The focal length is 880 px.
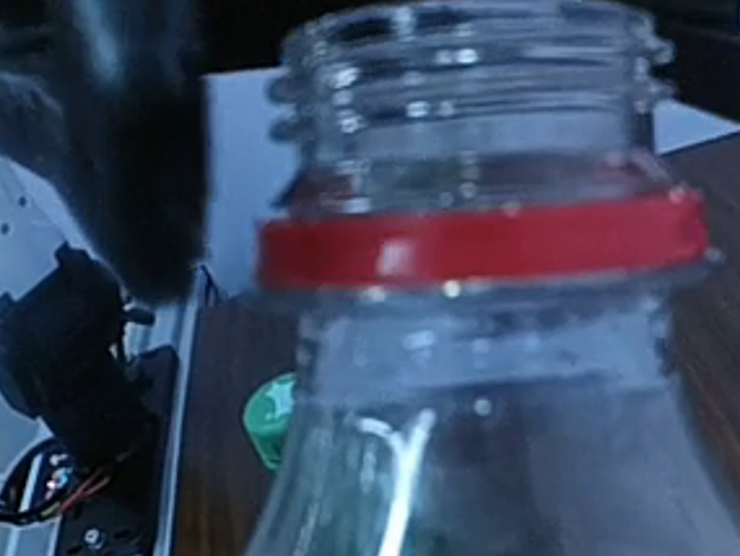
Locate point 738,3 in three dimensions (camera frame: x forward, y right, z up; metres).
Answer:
(0.115, 0.051, 0.041)

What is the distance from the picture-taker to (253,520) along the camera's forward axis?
0.47 m

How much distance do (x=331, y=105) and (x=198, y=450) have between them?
0.51 m

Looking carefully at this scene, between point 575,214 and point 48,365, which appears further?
point 48,365

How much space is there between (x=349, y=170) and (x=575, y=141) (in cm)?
1.6

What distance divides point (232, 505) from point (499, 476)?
1.499ft

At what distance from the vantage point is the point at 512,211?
2.28 inches

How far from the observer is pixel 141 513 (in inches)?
19.67

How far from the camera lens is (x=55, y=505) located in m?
0.53

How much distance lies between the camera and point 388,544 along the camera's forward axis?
6.0 cm

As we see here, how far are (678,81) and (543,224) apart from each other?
0.196 feet

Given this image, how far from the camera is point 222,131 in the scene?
700mm

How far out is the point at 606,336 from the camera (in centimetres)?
6.1

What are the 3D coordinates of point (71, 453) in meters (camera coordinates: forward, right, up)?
(0.540, -0.195, -0.107)

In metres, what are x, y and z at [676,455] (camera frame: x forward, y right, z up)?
(0.062, 0.023, -0.013)

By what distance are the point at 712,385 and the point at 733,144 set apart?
0.912 feet

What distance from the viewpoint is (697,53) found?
0.335ft

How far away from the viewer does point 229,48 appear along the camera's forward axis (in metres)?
0.12

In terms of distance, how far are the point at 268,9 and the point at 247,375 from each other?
498 mm
